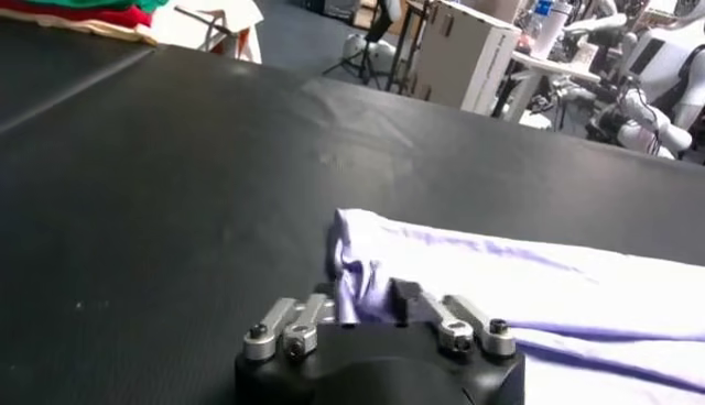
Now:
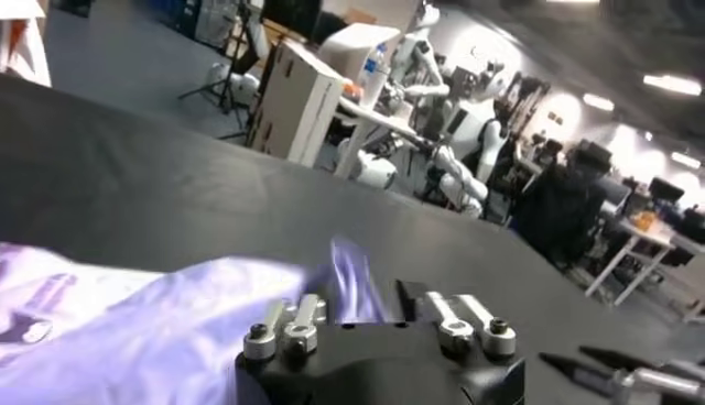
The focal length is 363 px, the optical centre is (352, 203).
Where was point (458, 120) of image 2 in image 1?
[650, 54]
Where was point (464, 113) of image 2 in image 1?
[659, 44]
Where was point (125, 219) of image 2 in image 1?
[442, 186]
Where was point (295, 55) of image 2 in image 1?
[456, 11]
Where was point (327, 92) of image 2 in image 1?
[500, 46]
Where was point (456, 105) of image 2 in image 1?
[644, 35]
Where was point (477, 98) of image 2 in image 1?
[680, 22]
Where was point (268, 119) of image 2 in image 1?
[424, 82]
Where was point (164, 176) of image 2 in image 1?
[440, 146]
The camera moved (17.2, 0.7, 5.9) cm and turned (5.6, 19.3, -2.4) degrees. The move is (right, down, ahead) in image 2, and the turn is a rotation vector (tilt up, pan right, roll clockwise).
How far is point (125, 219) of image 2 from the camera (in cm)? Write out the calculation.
Same point in image 1: (442, 186)
Lens distortion: small
Corrected for the turn = (442, 186) rotated by (-5.6, -19.3, 2.4) degrees = (318, 223)
Shift in x = 318 - 125 = 193 px
Pixels from centre = 318 - 352 = -34 px
Depth = (focal length × move right - pixels from centre × move ahead) / shift = (363 × 17.2 - (-34) × 5.9) / 193 = (6243.6 - (-200.6)) / 193 = 6444.2 / 193 = 33.4 cm
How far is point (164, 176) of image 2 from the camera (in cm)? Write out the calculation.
Same point in image 1: (440, 146)
Lens distortion: small
Corrected for the turn = (440, 146) rotated by (-5.6, -19.3, 2.4) degrees = (317, 184)
Shift in x = 317 - 164 = 153 px
Pixels from centre = 317 - 352 = -35 px
Depth = (focal length × move right - pixels from centre × move ahead) / shift = (363 × 17.2 - (-35) × 5.9) / 153 = (6243.6 - (-206.5)) / 153 = 6450.1 / 153 = 42.2 cm
